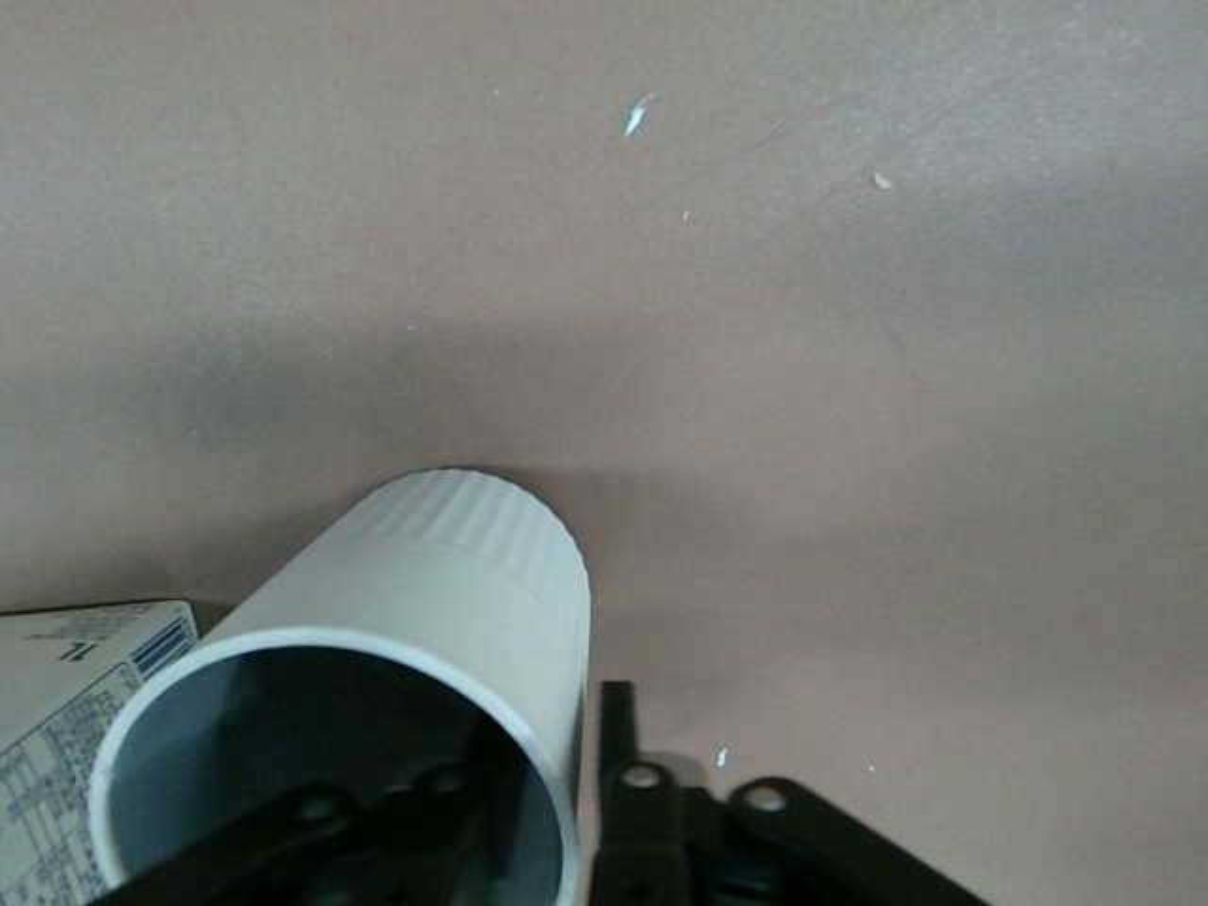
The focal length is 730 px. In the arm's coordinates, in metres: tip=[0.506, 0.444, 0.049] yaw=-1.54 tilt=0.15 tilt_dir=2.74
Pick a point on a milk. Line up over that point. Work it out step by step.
Milk: pixel (76, 708)
Spot straight below the gripper: (560, 721)
Gap right in the image ≈ -0.117 m
Gap up in the image ≈ -0.002 m
Image right, in the arm's axes = (cos(yaw), sin(yaw)) = (cos(-1.54), sin(-1.54)) = (0.031, -1.000)
Image up, in the arm's axes = (-sin(yaw), cos(yaw)) = (1.000, 0.031)
Move = gap right · image right + gap up · image up = -0.117 · (0.031, -1.000) + (-0.002) · (1.000, 0.031) = (-0.006, 0.117) m
Target = tip + move = (0.506, 0.444) + (-0.006, 0.117) = (0.500, 0.561) m
Distance to move = √((-0.006)² + 0.117²) = 0.117 m
Lined up before moving (within 0.02 m)? 0.117 ≥ 0.02, so no
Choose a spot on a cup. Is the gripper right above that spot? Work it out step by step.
Cup: pixel (436, 587)
Spot straight below the gripper: (560, 721)
Gap right in the image ≈ -0.020 m
Gap up in the image ≈ 0.041 m
Image right, in the arm's axes = (cos(yaw), sin(yaw)) = (cos(-1.54), sin(-1.54)) = (0.031, -1.000)
Image up, in the arm's axes = (-sin(yaw), cos(yaw)) = (1.000, 0.031)
Move = gap right · image right + gap up · image up = -0.020 · (0.031, -1.000) + 0.041 · (1.000, 0.031) = (0.040, 0.021) m
Target = tip + move = (0.506, 0.444) + (0.040, 0.021) = (0.546, 0.465) m
Distance to move = √(0.040² + 0.021²) = 0.045 m
Lined up (within 0.02 m)? 0.045 ≥ 0.02, so no
